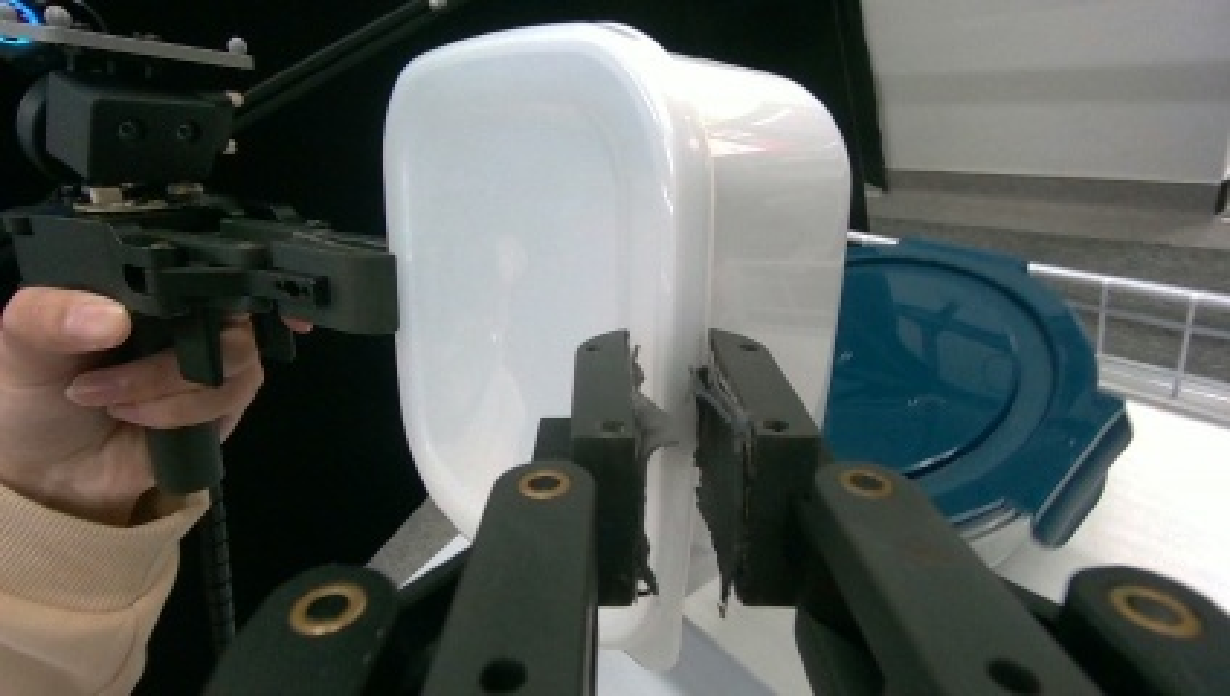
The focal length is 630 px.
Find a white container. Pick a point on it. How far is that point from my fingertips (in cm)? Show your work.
Where the fingertips would meet: pixel (663, 396), depth ≈ 11.2 cm
White container: pixel (616, 175), depth ≈ 10.7 cm
Ahead = object depth - fingertip depth = 10.7 - 11.2 = -0.5 cm
Right of the fingertips ≈ -0.8 cm
Down from the fingertips ≈ -3.8 cm
Distance = sqrt(ahead^2 + right^2 + down^2) = sqrt((-0.5)^2 + (-0.8)^2 + (-3.8)^2) = 3.9 cm
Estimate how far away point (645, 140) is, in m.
0.10
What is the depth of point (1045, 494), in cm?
17.2
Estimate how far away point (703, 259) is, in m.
0.10
